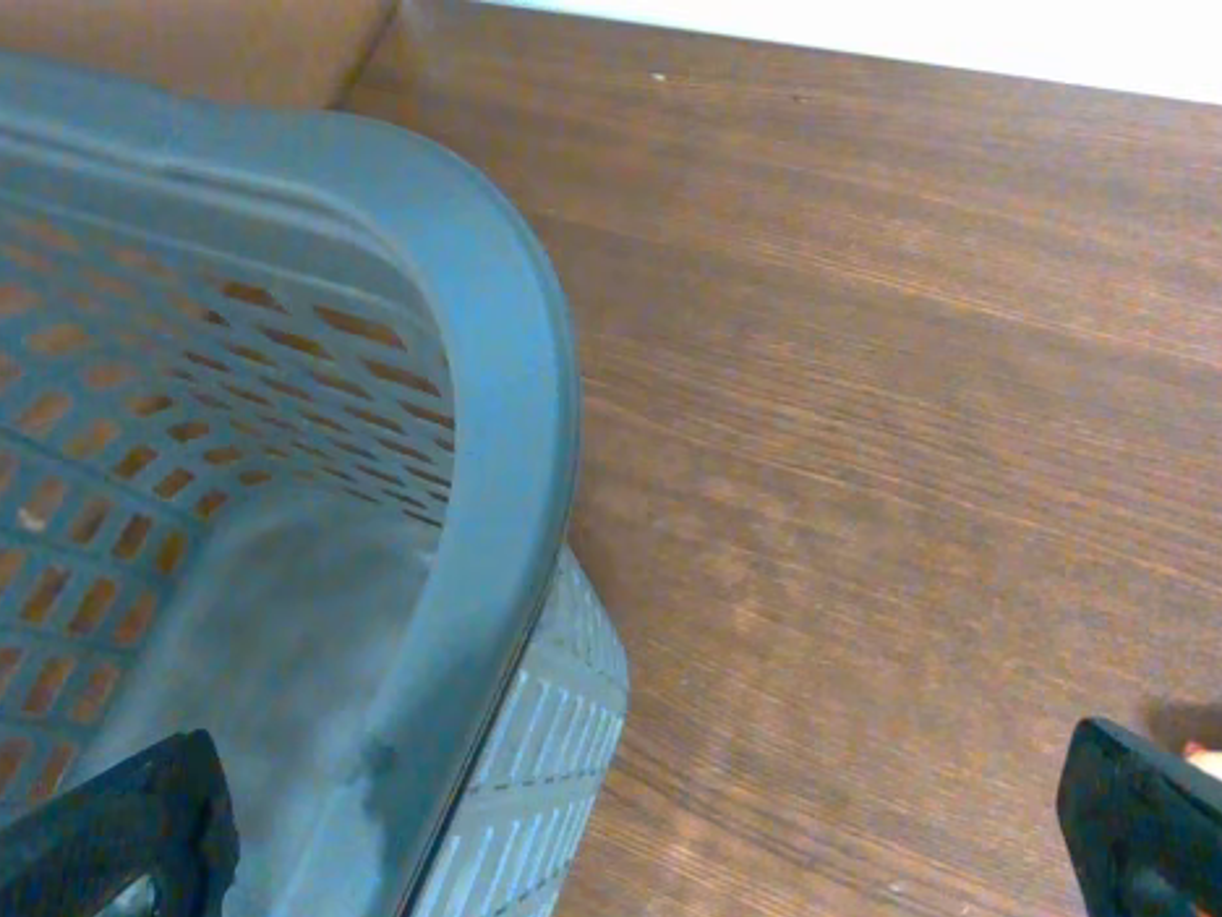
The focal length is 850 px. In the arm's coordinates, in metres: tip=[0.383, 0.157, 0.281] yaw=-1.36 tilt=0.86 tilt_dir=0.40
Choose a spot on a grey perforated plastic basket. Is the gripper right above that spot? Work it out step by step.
Grey perforated plastic basket: pixel (110, 560)
Spot straight below the gripper: (793, 802)
Offset right in the image ≈ -0.283 m
Offset up in the image ≈ 0.095 m
Image right, in the arm's axes = (cos(yaw), sin(yaw)) = (cos(-1.36), sin(-1.36)) = (0.209, -0.978)
Image up, in the arm's axes = (-sin(yaw), cos(yaw)) = (0.978, 0.209)
Move = offset right × image right + offset up × image up = -0.283 × (0.209, -0.978) + 0.095 × (0.978, 0.209) = (0.034, 0.297) m
Target = tip + move = (0.383, 0.157) + (0.034, 0.297) = (0.417, 0.454) m
Length of the move = √(0.034² + 0.297²) = 0.299 m
Lined up (within 0.02 m)? 0.299 ≥ 0.02, so no
